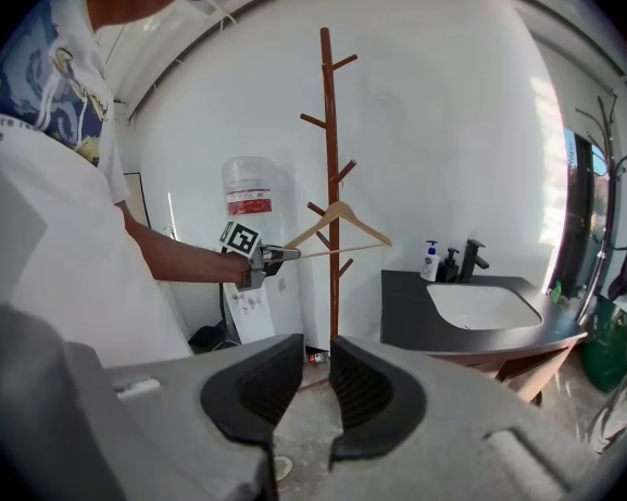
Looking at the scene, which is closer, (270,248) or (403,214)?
(270,248)

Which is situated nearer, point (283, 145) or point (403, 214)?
point (403, 214)

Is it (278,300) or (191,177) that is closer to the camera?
(278,300)

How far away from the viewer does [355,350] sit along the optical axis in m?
0.079

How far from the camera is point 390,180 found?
0.634 m

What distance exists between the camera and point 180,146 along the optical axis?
38.25 inches

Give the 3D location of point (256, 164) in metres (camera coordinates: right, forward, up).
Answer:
(-0.241, 0.638, 0.366)

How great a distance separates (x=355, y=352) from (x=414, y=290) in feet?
1.990

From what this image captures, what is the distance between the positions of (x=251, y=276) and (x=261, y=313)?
0.453 m

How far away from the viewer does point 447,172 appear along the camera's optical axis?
21.09 inches

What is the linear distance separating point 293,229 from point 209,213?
0.681m

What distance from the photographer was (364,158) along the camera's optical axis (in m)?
0.643

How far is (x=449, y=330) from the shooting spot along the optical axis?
1.112ft

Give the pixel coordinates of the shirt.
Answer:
(17, 138)

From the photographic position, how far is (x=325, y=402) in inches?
30.74

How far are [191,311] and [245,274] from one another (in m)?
1.062

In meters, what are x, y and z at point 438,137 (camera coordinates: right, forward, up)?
(0.518, 0.505, 0.476)

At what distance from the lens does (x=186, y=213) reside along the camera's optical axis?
1.148 meters
